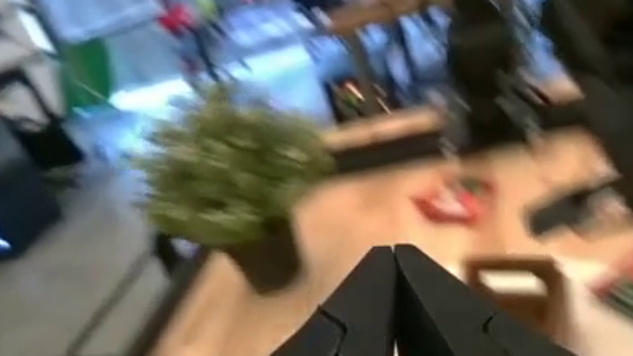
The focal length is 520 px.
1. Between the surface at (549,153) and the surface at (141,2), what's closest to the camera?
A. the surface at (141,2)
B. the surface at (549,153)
B. the surface at (549,153)
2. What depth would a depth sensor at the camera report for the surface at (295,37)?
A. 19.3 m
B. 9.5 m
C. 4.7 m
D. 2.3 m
C. 4.7 m
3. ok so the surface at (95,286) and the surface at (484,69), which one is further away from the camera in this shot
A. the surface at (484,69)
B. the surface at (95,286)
B. the surface at (95,286)
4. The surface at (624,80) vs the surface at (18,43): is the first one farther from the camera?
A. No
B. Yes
A. No
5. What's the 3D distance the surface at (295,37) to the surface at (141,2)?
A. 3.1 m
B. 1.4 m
B. 1.4 m
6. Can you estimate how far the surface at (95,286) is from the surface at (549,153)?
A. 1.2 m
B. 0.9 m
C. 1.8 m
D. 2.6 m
D. 2.6 m
